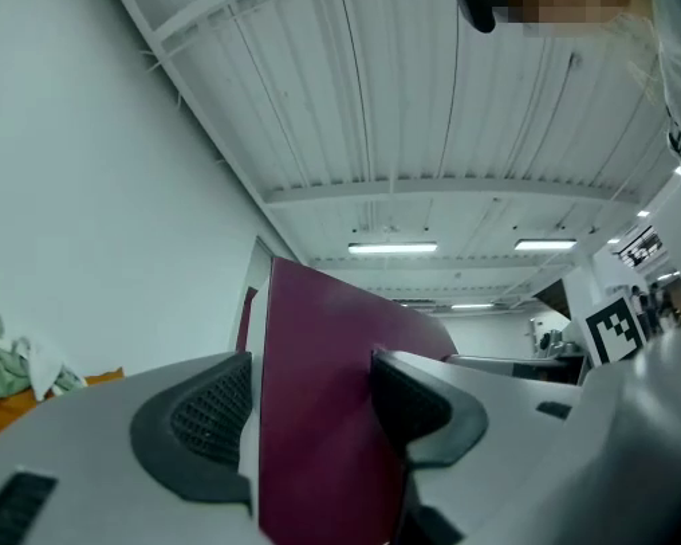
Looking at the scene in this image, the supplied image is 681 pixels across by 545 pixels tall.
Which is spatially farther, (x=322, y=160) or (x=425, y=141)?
(x=322, y=160)

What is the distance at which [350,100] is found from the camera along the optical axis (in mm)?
1249

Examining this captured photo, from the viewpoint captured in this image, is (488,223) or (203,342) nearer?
(203,342)

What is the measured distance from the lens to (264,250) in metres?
2.871

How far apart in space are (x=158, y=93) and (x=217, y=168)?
88.3cm

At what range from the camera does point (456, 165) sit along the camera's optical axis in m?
1.734

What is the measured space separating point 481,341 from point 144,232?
6.942 meters

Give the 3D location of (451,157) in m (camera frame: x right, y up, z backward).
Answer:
(1.088, 1.059, -1.656)

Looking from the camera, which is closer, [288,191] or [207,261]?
[207,261]

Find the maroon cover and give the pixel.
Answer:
[321, 424]

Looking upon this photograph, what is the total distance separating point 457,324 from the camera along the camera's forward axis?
5275 millimetres

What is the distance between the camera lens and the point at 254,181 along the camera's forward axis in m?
1.918

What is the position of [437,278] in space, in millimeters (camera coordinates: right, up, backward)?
(2118, -152, -4266)

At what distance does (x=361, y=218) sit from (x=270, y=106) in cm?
171.8

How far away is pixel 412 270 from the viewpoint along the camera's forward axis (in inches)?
144.34

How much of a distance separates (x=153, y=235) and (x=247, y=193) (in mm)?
1291

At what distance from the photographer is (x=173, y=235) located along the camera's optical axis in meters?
1.214

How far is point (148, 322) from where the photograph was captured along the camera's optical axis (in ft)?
3.358
